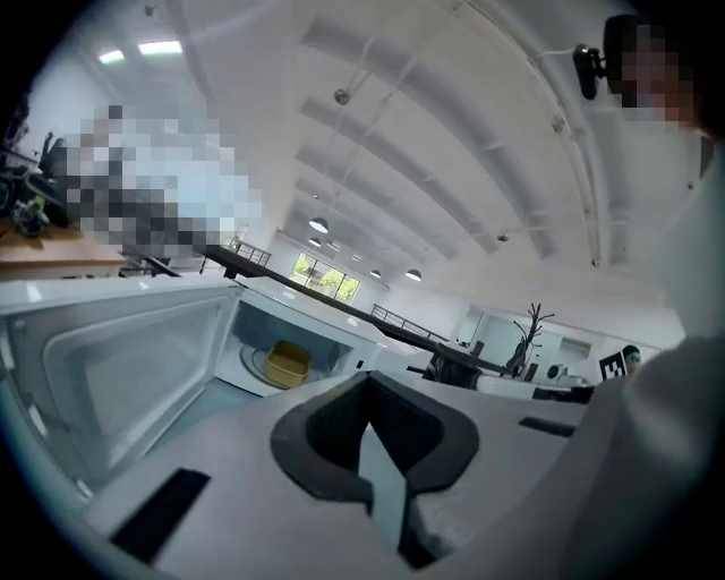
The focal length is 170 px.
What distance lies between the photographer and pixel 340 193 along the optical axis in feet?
14.48

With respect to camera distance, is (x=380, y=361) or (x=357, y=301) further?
(x=357, y=301)

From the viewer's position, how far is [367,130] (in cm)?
246.4

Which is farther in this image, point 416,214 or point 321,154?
point 416,214

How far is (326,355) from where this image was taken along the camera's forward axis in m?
0.59

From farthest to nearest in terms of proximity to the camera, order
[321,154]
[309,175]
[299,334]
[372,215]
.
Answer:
[372,215]
[309,175]
[321,154]
[299,334]

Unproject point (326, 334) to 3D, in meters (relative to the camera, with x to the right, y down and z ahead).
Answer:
(-0.085, 0.105, 0.379)

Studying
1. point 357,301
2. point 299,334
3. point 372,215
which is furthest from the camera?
point 357,301

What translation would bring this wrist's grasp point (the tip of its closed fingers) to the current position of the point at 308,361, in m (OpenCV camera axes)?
(-0.175, 0.169, 0.372)

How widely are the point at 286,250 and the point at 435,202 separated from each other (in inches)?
193.63

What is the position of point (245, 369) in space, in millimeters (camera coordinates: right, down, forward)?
(-296, 203, 354)

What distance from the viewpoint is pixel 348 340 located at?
393mm

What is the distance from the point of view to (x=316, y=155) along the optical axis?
11.144ft

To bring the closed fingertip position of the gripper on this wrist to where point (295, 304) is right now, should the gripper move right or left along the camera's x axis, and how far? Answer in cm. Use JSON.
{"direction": "left", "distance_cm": 17.1}

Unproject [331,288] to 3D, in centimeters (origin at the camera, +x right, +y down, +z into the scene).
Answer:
(-121.3, -1.5, 626.8)

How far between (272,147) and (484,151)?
11.743 ft

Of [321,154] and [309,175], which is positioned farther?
[309,175]

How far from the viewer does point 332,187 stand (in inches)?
167.80

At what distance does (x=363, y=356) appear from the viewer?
404mm

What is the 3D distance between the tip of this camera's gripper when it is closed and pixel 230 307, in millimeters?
340

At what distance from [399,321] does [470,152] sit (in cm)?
554.3

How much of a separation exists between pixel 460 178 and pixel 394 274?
4.35 metres

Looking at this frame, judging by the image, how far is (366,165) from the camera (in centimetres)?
326.0

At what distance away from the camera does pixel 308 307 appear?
1.412 ft

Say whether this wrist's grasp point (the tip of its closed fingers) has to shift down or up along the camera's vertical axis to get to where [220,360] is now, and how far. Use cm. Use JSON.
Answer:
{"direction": "down", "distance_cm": 11.5}

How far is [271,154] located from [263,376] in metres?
3.90

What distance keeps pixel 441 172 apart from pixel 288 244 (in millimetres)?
5105
